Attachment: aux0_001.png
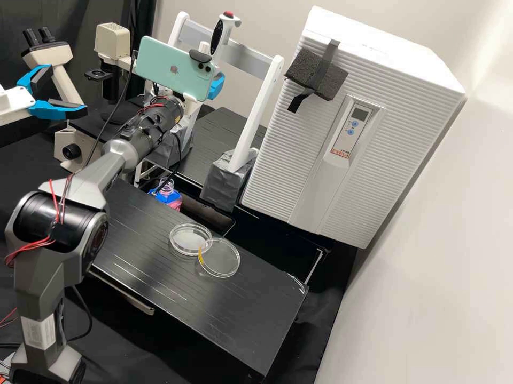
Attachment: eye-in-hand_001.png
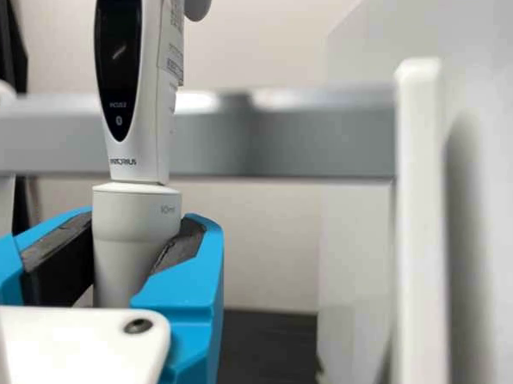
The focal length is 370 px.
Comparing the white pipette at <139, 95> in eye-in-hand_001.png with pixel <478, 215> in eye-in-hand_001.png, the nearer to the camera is the white pipette at <139, 95> in eye-in-hand_001.png.
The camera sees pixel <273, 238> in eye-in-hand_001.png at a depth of 84 centimeters.
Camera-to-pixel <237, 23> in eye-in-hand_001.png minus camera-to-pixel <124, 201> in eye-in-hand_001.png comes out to 71 centimeters.
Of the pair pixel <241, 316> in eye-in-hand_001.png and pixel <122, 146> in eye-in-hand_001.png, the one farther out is pixel <241, 316> in eye-in-hand_001.png.
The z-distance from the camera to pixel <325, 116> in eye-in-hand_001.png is 20 centimeters.
